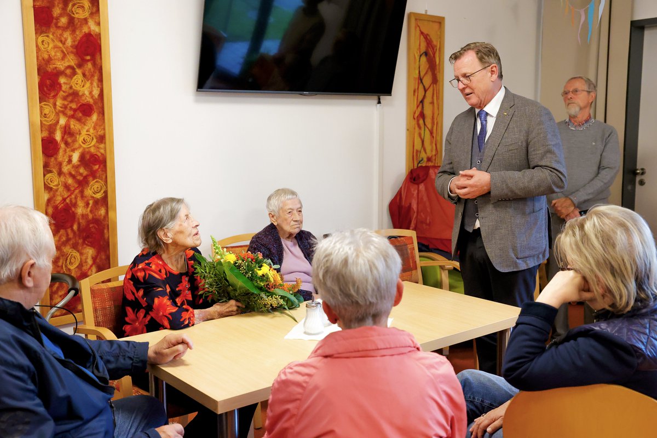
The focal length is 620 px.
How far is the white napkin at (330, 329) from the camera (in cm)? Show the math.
Opposite edges: (292, 327), (389, 327)
Physical size: about 34.3 cm
Apparent size = 389 - 292 = 97 px
Distance = focal length * physical size / apparent size = 620 * 34.3 / 97 = 219.2 cm
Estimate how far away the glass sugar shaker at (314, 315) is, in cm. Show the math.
Opposite edges: (314, 300), (313, 335)
Physical size: about 12.3 cm
Apparent size = sqrt((314 - 313)^2 + (335 - 300)^2) = 35 px
Distance = focal length * physical size / apparent size = 620 * 12.3 / 35 = 217.9 cm
